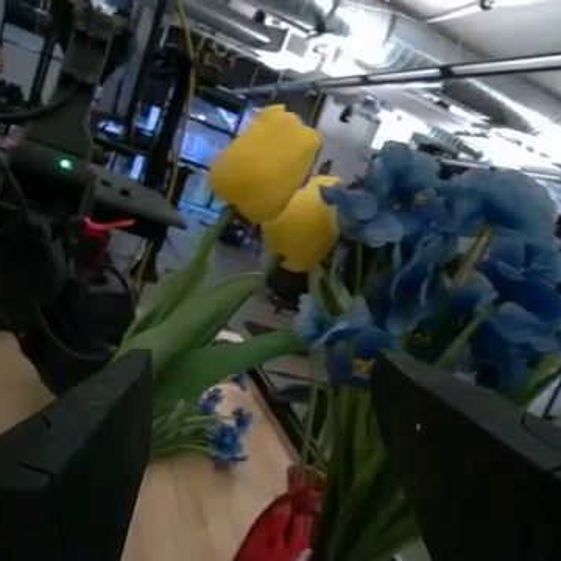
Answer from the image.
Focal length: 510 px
After a 10 centimeters push forward along its pointing axis, is the end effector still shy of the vase located at (279,536)?
1) Yes
2) No

1

Distance and direction, both horizontal and vertical, from the gripper's aim to the vase located at (279,536)?
1) 3 centimeters right, 26 centimeters up
2) 3 centimeters right, 26 centimeters down
3) 3 centimeters left, 26 centimeters up
4) 3 centimeters left, 26 centimeters down

2

